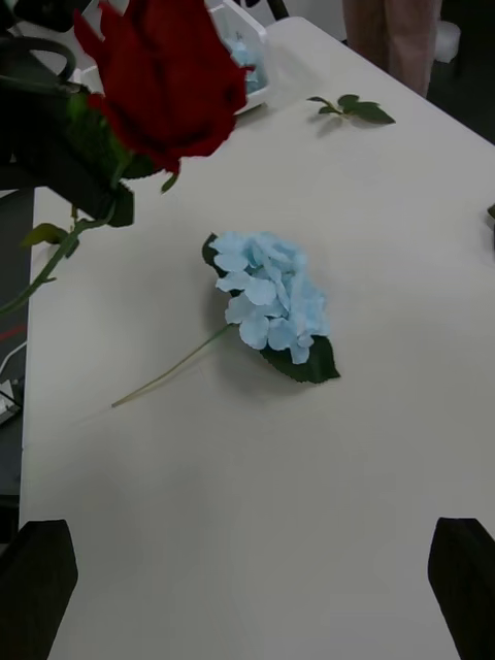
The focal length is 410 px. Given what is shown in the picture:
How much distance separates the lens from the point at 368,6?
1.395 meters

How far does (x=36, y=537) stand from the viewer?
0.308ft

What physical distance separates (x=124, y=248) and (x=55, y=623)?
0.619m

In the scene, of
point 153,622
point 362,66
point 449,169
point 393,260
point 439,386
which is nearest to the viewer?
point 153,622

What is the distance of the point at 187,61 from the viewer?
16.9 centimetres

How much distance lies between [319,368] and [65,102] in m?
0.325

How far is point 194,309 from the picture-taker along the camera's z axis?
0.541 m

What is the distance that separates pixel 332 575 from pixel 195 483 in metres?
0.153

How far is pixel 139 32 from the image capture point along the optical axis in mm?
166

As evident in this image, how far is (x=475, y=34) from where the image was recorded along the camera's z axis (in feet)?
6.718

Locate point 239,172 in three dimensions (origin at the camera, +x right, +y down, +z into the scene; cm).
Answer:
(-0.4, -27.1, 68.9)

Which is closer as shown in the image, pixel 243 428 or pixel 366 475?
pixel 366 475

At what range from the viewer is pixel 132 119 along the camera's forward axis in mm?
187

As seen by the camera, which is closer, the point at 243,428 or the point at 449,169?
the point at 243,428

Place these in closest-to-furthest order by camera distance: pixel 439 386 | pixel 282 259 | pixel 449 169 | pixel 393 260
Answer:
1. pixel 439 386
2. pixel 282 259
3. pixel 393 260
4. pixel 449 169

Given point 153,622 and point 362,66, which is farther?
point 362,66

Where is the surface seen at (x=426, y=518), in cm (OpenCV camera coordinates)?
(15.4, 15.7, 33.7)

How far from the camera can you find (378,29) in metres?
1.450

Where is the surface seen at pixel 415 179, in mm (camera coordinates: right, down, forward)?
(240, -211, 560)

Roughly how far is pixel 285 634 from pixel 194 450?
0.181 meters

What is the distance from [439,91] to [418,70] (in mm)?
600

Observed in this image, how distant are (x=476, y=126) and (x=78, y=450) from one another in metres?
1.990

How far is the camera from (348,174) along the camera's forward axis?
606mm
